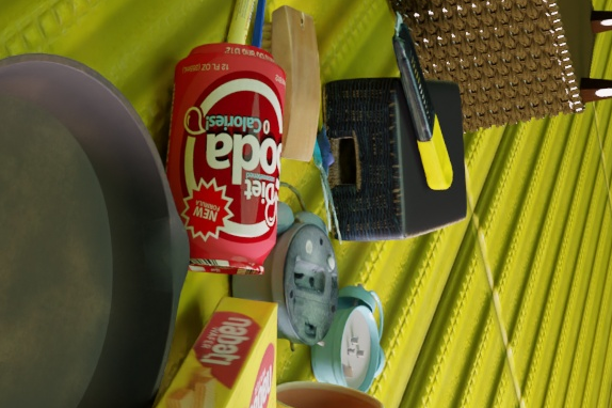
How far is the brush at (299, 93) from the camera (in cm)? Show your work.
Edge pixels: (284, 6), (307, 162)
Real span parallel to the image plane ~ 12.2 cm
Span in the image = sqrt((307 - 284)**2 + (162 - 6)**2) = 158 px
Focal length ~ 980 px
Distance from the camera = focal length * real span / span in the image = 980 * 12.2 / 158 = 75.7 cm
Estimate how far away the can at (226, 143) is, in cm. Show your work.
Edge pixels: (232, 42), (216, 272)
Real span parallel to the image plane ~ 15.0 cm
Span in the image = sqrt((232 - 216)**2 + (272 - 42)**2) = 231 px
Distance from the camera = focal length * real span / span in the image = 980 * 15.0 / 231 = 63.6 cm
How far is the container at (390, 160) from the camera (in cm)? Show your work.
Edge pixels: (393, 77), (393, 240)
Real span parallel to the image plane ~ 15.3 cm
Span in the image = 240 - 77 = 163 px
Distance from the camera = focal length * real span / span in the image = 980 * 15.3 / 163 = 92.0 cm
